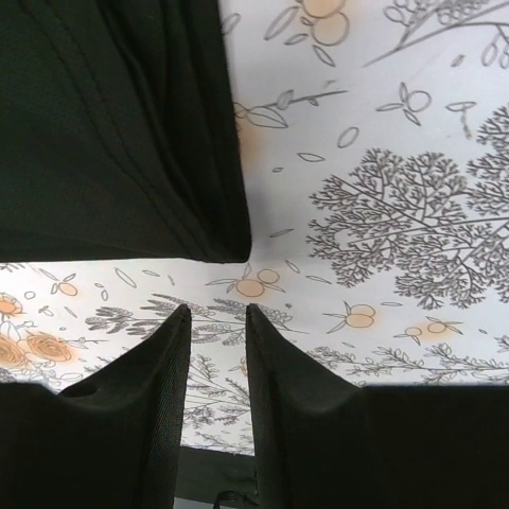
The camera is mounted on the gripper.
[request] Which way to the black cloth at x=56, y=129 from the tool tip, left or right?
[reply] Left.
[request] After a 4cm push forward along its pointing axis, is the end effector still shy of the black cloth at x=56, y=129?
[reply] No.
